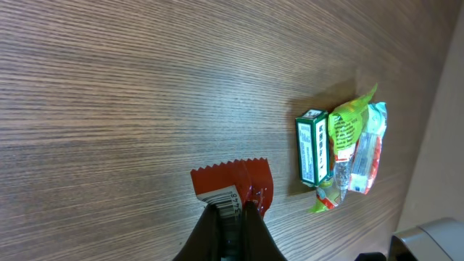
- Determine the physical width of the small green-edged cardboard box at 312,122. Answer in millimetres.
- The small green-edged cardboard box at 312,122: about 35 mm.
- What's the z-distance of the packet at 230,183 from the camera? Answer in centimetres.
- I'd say 8.8 cm.
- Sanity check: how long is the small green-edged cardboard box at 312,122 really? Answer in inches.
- Maybe 3.9 in.
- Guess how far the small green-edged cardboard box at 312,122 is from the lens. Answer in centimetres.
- 27.3 cm, roughly.
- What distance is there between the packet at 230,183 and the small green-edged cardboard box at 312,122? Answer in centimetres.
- I get 20.9 cm.
